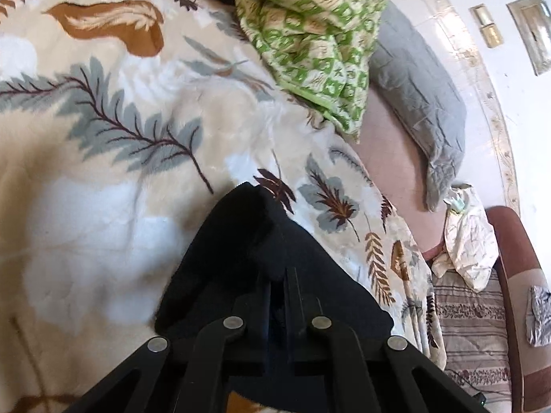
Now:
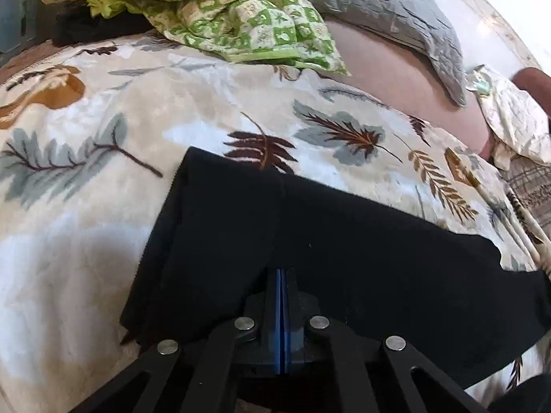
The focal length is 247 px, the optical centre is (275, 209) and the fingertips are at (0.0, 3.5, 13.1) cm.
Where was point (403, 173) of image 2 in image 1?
[355, 251]
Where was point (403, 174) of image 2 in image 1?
[355, 251]
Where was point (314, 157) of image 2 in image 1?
[304, 215]
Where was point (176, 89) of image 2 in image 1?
[246, 122]
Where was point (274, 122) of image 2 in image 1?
[290, 170]
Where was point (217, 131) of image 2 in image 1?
[253, 163]
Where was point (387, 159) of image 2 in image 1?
[350, 235]
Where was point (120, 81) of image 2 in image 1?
[191, 55]
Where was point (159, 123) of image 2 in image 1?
[226, 148]
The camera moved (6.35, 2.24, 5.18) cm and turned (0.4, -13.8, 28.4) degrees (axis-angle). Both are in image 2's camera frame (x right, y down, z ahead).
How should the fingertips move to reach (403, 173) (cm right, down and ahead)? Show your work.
Match in image 1: (355, 251)
Lens distortion: too large to triangulate
Estimated depth ≈ 25.0 cm
Right of the camera ≈ 14.4 cm
Down from the camera ≈ -4.1 cm
Offset = (right, down, depth) - fingertips = (14.4, -4.1, 25.0) - (0.0, 3.5, 13.1) = (14.4, -7.6, 11.9) cm
Between the fingers? no
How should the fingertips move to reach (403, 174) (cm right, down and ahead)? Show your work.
Match in image 1: (355, 251)
Lens distortion: too large to triangulate
Estimated depth ≈ 24.8 cm
Right of the camera ≈ 14.3 cm
Down from the camera ≈ -4.0 cm
Offset = (right, down, depth) - fingertips = (14.3, -4.0, 24.8) - (0.0, 3.5, 13.1) = (14.3, -7.5, 11.7) cm
Between the fingers? no
